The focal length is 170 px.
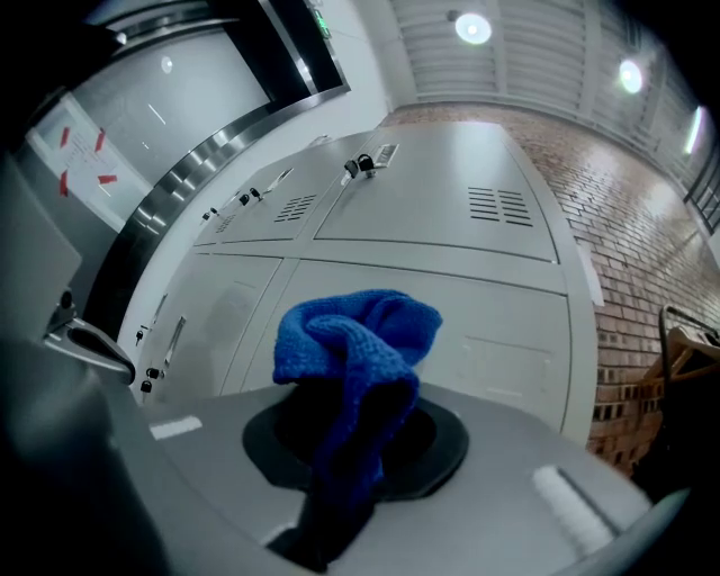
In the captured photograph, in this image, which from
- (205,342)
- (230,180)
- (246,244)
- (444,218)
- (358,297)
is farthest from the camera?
(230,180)

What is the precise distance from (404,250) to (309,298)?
0.10 m

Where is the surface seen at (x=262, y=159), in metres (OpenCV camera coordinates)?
(-0.481, -0.630, 0.648)

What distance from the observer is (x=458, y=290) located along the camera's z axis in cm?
11.9

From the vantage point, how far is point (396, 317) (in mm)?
99

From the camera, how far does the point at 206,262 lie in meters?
0.31

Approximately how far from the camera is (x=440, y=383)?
95 millimetres

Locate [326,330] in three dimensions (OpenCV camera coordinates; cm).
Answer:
(-1.6, 2.0, 7.8)

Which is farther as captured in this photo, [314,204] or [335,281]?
[314,204]

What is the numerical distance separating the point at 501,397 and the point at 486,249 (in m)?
0.12

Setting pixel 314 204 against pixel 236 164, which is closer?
pixel 314 204

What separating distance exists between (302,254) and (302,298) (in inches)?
2.43

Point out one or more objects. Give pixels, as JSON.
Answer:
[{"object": "cloth", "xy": [353, 344]}]

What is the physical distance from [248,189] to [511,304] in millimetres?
724

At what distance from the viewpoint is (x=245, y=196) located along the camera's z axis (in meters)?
0.32

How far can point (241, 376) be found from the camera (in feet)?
0.47

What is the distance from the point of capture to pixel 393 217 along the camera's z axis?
7.01 inches

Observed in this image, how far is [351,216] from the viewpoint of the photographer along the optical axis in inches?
7.94
